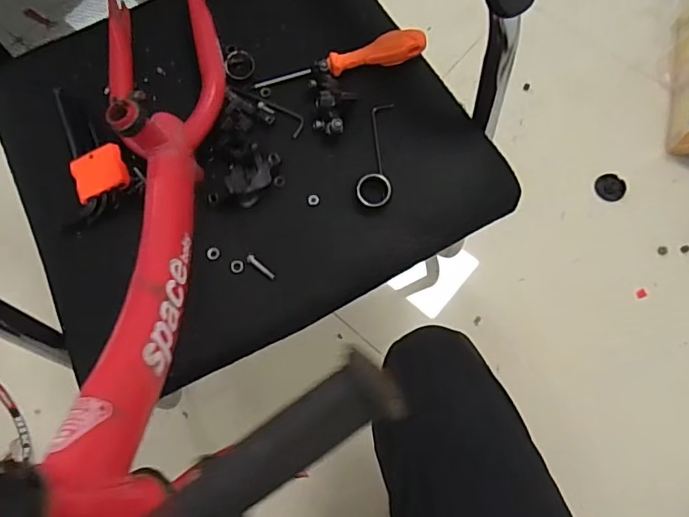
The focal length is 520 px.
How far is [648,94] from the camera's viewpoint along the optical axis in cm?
107.4

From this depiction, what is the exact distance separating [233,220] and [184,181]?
0.062m

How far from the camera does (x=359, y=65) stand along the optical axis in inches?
21.93

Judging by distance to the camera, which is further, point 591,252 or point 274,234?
point 591,252

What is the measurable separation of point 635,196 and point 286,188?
0.785 m

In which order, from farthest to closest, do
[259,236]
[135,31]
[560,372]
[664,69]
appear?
1. [664,69]
2. [560,372]
3. [135,31]
4. [259,236]

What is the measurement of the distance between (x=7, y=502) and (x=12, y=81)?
0.536m

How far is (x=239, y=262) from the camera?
50.3 cm

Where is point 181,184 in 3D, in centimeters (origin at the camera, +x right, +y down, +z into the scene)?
(-15.6, -7.1, 48.0)

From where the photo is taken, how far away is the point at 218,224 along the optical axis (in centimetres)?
51.7

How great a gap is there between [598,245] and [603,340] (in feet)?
0.585

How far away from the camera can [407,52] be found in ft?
1.804

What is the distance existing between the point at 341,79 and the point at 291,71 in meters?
0.062

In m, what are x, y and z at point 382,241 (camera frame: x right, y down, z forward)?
(0.037, -0.017, 0.517)

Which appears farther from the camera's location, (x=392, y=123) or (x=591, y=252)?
(x=591, y=252)

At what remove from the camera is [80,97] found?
1.828ft

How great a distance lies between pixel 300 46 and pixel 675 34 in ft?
2.958

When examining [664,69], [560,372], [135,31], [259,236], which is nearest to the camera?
[259,236]

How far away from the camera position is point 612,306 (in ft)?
3.247

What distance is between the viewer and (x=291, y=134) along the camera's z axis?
0.549m

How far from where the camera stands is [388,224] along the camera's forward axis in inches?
20.49

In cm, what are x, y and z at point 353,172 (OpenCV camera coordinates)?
(0.8, -8.9, 53.4)
